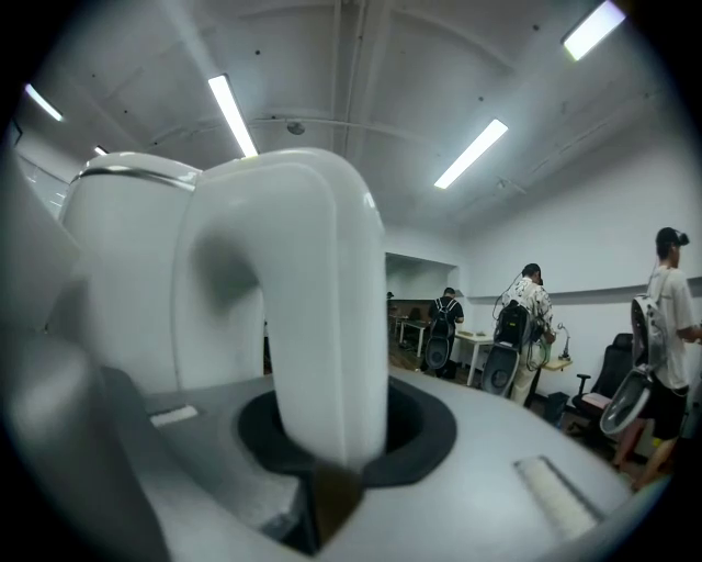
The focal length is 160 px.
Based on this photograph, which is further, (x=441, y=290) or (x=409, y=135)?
(x=441, y=290)

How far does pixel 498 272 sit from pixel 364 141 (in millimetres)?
2942

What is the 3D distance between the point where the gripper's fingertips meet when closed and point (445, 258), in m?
3.58

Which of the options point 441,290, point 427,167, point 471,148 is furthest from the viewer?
point 441,290

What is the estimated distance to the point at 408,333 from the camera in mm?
4884

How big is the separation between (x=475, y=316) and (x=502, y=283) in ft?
2.87

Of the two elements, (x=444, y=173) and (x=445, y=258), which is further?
(x=445, y=258)

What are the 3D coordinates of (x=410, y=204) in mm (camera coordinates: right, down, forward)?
(1161, -1594, 3118)

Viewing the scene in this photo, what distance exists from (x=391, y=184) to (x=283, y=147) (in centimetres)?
200.9

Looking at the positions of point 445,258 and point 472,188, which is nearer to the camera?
point 472,188

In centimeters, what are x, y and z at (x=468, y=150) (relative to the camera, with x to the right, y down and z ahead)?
(118.5, -135.9, 123.5)

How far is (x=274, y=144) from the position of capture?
206.7 centimetres

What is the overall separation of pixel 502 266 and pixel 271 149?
4.31m

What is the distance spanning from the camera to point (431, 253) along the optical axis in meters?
3.08

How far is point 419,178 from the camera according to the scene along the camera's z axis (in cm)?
249.7

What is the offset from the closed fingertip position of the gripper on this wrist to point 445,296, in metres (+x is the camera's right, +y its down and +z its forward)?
(1.366, 0.160, 2.162)

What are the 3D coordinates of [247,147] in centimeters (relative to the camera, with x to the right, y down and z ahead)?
(-125.5, -158.9, 142.8)

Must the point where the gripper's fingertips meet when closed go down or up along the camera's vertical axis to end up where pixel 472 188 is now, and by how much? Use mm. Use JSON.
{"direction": "up", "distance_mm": 1659}

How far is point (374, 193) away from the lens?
3041 millimetres

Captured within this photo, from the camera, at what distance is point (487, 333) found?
2391mm

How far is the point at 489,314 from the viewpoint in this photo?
241.2 centimetres

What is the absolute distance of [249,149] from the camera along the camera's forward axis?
57.82 inches

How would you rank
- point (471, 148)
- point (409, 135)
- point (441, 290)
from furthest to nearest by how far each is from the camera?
1. point (441, 290)
2. point (409, 135)
3. point (471, 148)

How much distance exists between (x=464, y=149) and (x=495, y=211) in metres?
1.71

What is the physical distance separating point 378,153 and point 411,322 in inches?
165.27

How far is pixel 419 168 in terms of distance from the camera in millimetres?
2283
